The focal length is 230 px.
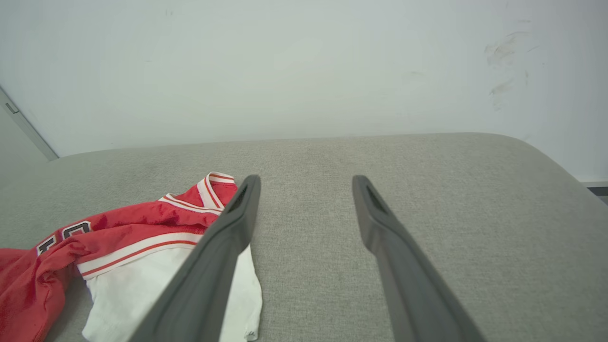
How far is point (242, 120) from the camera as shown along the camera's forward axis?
0.65 metres

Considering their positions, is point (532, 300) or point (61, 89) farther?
point (61, 89)

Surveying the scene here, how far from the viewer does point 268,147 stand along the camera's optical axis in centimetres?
45.6

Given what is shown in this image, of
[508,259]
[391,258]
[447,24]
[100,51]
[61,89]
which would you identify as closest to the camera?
[391,258]

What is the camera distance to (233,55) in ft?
1.80

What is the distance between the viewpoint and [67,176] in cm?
45.5

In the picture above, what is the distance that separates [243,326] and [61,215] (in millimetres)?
364

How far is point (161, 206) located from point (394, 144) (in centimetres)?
37.3

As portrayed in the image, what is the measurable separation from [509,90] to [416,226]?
20.35 inches

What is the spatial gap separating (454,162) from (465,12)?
34.1 cm

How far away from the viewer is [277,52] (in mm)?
536

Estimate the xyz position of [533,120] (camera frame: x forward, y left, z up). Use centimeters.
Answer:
(56.6, -59.0, 12.1)

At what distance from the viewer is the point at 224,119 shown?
0.65m

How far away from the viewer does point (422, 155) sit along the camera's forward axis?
0.38 metres

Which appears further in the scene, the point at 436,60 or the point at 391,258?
the point at 436,60

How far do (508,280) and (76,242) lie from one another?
0.44m

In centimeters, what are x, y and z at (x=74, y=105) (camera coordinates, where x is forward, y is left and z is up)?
(66.9, 68.9, 18.8)

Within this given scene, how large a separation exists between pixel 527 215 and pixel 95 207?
23.58 inches

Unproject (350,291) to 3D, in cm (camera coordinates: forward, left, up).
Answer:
(21.5, -4.5, -11.6)

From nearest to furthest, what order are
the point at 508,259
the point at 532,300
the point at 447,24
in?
the point at 532,300 → the point at 508,259 → the point at 447,24

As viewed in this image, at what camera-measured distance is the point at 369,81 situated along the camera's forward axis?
55.5 centimetres

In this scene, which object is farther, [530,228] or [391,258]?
[530,228]

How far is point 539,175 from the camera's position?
32.3cm
